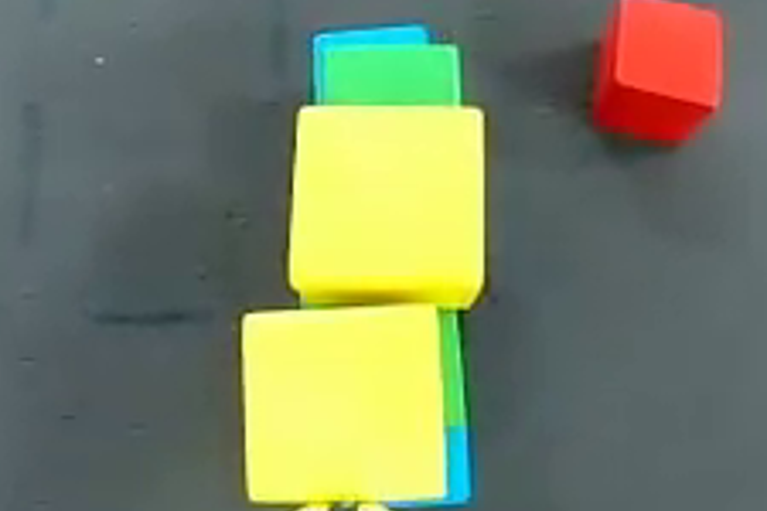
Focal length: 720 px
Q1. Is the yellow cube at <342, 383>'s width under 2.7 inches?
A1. Yes.

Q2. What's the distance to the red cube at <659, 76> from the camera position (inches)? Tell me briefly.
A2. The red cube at <659, 76> has a depth from the camera of 6.9 inches.

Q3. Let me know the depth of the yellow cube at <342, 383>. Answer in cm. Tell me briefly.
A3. From where the picture was taken, the yellow cube at <342, 383> is about 11.0 centimeters away.

